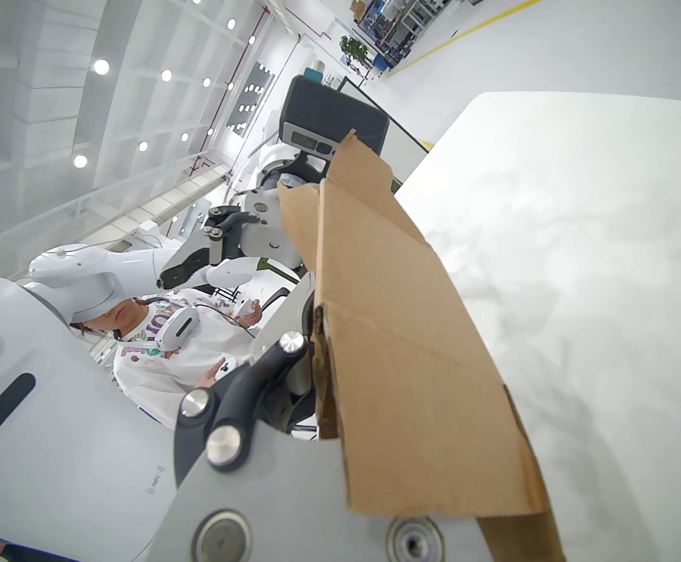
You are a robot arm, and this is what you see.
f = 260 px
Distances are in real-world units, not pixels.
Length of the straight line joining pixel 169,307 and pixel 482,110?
994mm.

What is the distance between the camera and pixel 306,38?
4257mm.

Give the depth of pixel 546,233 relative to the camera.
247mm.

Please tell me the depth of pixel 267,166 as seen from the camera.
251mm.

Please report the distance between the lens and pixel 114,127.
3838mm.

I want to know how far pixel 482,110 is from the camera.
447mm.

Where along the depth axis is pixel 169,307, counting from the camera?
815mm.

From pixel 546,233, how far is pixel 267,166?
289mm.

